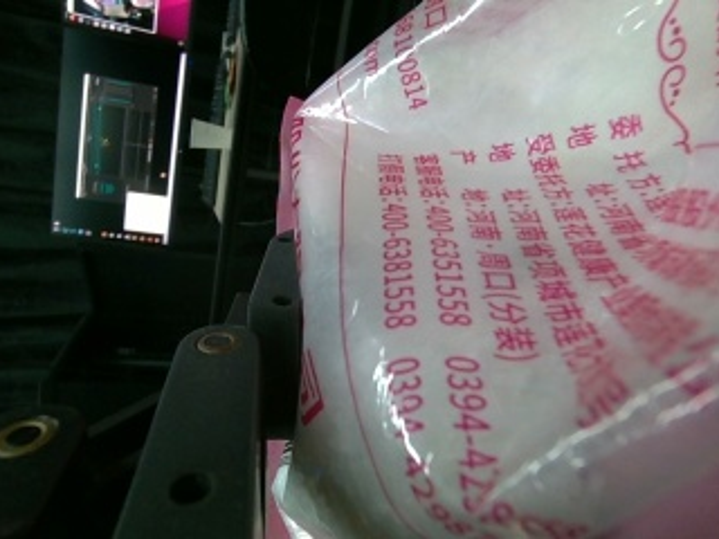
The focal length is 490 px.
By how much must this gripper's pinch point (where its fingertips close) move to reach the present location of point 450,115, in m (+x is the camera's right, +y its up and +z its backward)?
(0.017, 0.043, -0.018)

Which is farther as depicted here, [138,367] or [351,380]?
[138,367]

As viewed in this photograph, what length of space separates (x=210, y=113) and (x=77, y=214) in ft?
1.84

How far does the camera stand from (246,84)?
1.13 meters

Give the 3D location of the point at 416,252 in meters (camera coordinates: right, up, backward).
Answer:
(0.010, 0.003, -0.090)

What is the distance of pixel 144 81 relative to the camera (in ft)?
5.15

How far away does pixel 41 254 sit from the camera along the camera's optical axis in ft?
6.13

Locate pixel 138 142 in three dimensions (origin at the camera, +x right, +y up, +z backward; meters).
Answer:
(-0.738, 0.423, -1.599)

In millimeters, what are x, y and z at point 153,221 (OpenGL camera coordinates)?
(-714, 168, -1671)

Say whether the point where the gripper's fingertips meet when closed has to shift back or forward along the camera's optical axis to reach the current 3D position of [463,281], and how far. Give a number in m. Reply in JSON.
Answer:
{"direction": "back", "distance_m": 0.027}

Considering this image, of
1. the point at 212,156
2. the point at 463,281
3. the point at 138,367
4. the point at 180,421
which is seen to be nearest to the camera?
the point at 180,421

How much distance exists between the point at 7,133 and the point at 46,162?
0.16 metres

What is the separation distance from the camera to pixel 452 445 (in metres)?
0.06

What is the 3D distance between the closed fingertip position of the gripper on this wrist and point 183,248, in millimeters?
1738

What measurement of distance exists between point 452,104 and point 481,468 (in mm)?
97

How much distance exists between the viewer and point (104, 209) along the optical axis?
162.3 centimetres

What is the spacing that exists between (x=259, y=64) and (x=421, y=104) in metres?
1.05

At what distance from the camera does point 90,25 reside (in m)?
1.50

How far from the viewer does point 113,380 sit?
1.66m

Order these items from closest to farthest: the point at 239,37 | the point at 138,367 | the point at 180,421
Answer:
the point at 180,421
the point at 239,37
the point at 138,367

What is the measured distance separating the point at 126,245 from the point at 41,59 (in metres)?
0.77

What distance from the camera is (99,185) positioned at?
1602 mm

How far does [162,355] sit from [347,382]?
1.99 meters

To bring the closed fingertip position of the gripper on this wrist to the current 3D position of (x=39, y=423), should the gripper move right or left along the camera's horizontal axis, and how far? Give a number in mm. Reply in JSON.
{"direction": "left", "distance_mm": 50}

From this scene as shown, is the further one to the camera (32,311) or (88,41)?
(32,311)

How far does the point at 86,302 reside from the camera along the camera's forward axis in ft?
6.35

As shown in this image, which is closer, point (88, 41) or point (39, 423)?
point (39, 423)
